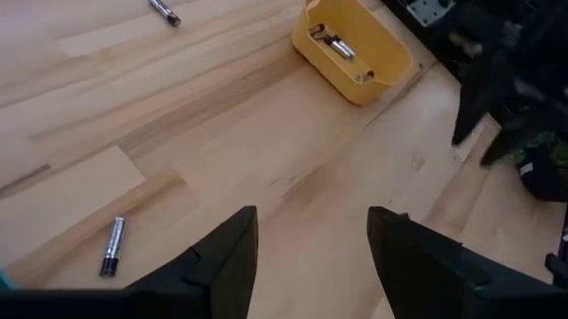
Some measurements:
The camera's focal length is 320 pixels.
Question: Could you work out the full three-part move from my fingertips to the small battery at pixel column 109, row 261? (in cm) Round it.
Answer: 14 centimetres to the left, then 9 centimetres down, then 10 centimetres forward.

Question: In the photo, does the yellow tray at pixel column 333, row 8 appear to the left of the hand?
Answer: No.

Question: what's the forward distance to the yellow tray from the fingertips along the gripper's pointing direction
(in cm) Round it.
Answer: 40 centimetres.

